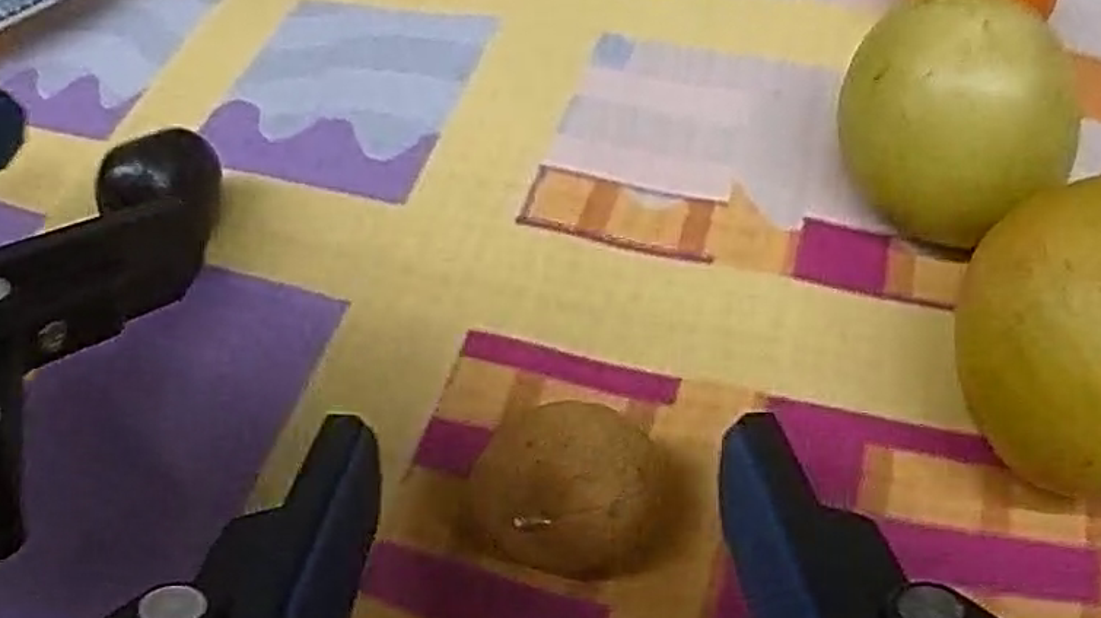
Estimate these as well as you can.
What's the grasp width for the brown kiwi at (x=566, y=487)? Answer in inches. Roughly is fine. A gripper closing on the brown kiwi at (x=566, y=487) needs an opening of about 1 in.
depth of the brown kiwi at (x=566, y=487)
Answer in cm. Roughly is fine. Relative to the camera, the brown kiwi at (x=566, y=487) sits at a depth of 12 cm.
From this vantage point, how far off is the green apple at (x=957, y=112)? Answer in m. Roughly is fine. Looking through the camera, the green apple at (x=957, y=112) is about 0.14 m away.
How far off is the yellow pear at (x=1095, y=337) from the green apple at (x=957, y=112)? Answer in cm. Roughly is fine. The actual distance between the green apple at (x=957, y=112) and the yellow pear at (x=1095, y=337) is close to 5 cm.
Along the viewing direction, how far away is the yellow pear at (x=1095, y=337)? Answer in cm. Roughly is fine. Looking through the camera, the yellow pear at (x=1095, y=337) is about 11 cm away.
